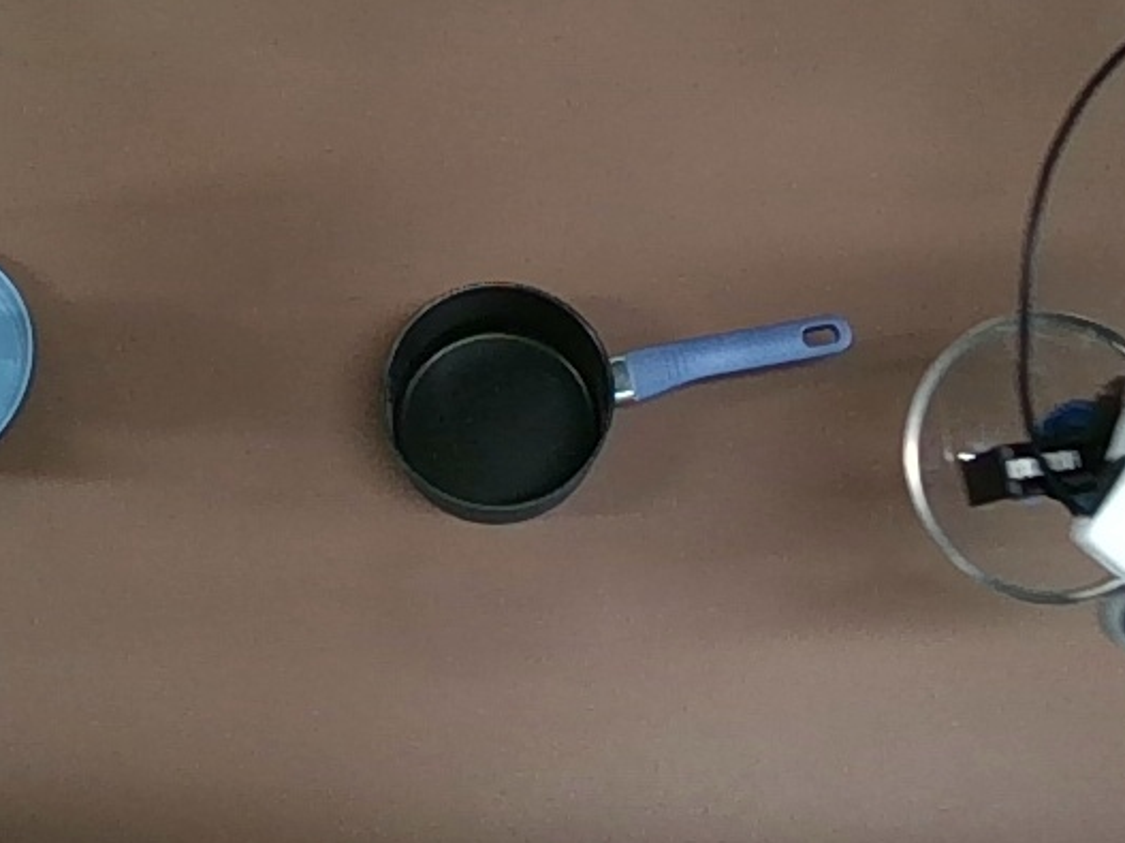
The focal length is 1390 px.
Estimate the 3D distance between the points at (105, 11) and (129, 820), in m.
0.666
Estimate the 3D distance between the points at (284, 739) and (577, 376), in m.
0.349
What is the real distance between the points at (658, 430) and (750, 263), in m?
0.162
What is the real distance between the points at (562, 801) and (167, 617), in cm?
31.9
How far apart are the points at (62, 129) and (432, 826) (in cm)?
63.7
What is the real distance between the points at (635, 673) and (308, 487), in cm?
28.3
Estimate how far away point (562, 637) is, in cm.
103.3
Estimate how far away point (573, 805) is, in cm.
99.6
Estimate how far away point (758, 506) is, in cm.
107.0
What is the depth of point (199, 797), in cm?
99.9
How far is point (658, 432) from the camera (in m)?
1.084
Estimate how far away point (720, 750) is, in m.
1.008
